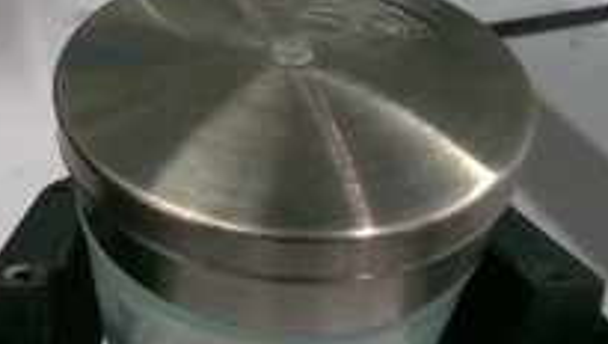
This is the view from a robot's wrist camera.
Compute the depth of the spot at pixel column 597, row 197 in camera coordinates. Give it in cm. Format: JSON
Answer: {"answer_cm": 28.1}
Identify the one closer to the camera: the spot at pixel column 570, row 1 or the spot at pixel column 544, row 93. Format: JSON
Answer: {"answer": "spot at pixel column 544, row 93"}
Report the depth value at the spot at pixel column 532, row 25. Give it in cm. Format: JSON
Answer: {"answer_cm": 38.4}
